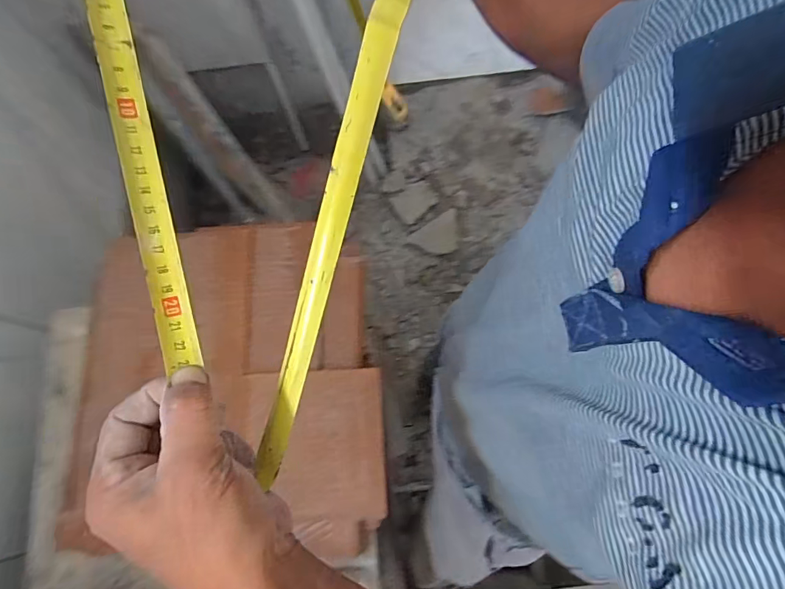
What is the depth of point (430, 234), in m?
1.492
